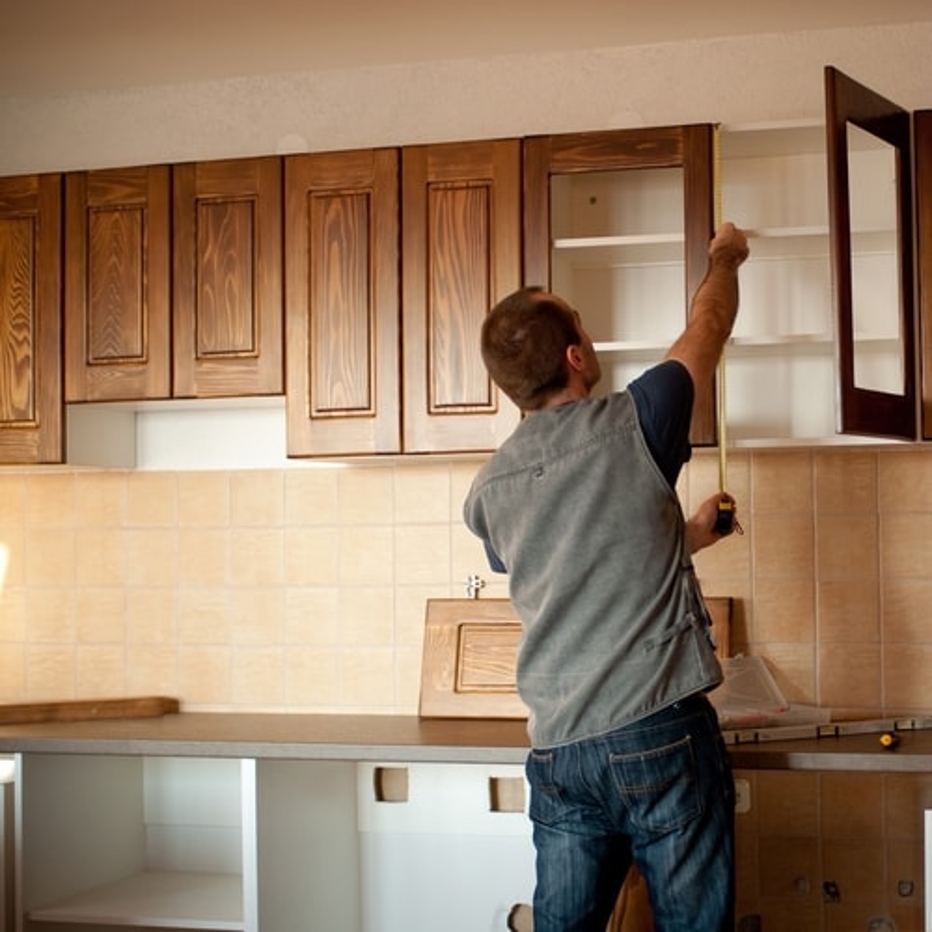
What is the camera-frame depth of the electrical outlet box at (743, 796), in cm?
334.8
